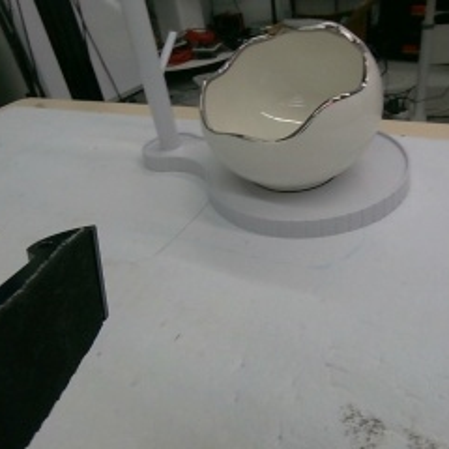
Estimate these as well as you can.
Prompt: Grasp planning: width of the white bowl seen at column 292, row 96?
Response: 12.3 cm.

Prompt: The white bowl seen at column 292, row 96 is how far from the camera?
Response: 34.4 cm.

